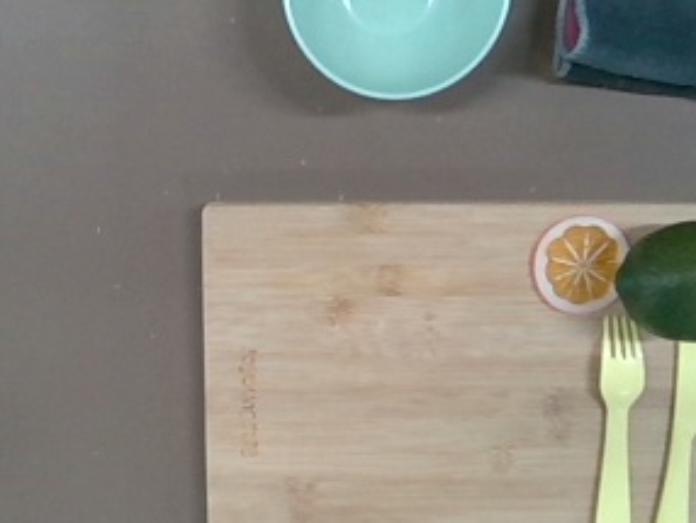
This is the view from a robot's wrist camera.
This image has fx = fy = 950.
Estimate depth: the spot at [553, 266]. 22.1 inches
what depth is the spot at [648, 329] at 21.2 inches
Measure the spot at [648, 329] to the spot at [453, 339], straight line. 4.3 inches
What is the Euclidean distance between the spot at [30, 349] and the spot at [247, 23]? 9.5 inches
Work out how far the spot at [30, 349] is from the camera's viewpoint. 22.6 inches
